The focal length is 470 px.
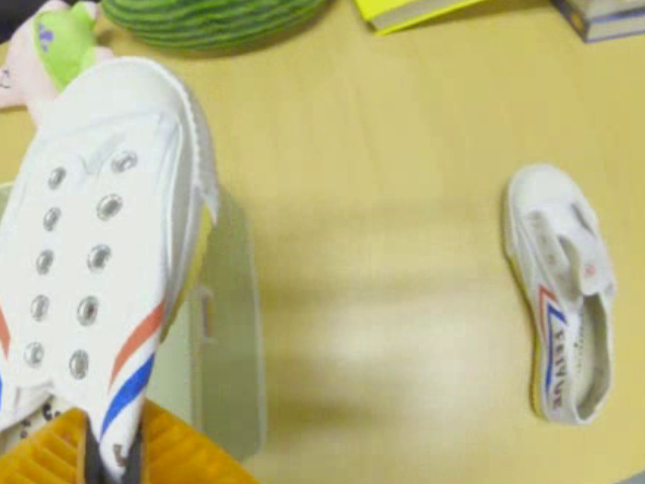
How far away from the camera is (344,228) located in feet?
1.521

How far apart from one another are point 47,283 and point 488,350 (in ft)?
1.272

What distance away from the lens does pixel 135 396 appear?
0.111m

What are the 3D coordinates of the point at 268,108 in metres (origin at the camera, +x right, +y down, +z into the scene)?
(-0.054, -0.170, 0.515)

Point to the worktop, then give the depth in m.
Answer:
(397, 339), 0.426 m

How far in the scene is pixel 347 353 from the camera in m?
0.427

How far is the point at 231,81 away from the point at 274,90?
5.8 centimetres

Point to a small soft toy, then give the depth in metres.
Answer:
[38, 62], 0.466 metres

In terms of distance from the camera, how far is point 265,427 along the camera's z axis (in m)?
0.412

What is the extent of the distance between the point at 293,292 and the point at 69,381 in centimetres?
34.2

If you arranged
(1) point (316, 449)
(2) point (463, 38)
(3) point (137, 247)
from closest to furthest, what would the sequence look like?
(3) point (137, 247), (1) point (316, 449), (2) point (463, 38)

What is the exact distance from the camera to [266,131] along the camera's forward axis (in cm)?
50.7

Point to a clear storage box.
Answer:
(232, 324)

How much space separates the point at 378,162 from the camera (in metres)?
0.477

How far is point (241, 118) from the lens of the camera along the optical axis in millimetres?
515

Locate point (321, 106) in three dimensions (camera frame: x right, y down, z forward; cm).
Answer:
(0.6, -16.5, 50.5)

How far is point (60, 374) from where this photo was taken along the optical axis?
11.5 centimetres

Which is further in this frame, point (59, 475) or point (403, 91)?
point (403, 91)

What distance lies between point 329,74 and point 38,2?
1.767ft

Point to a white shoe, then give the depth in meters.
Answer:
(90, 250), 0.129 meters

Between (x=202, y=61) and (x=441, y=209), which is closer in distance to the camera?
(x=441, y=209)
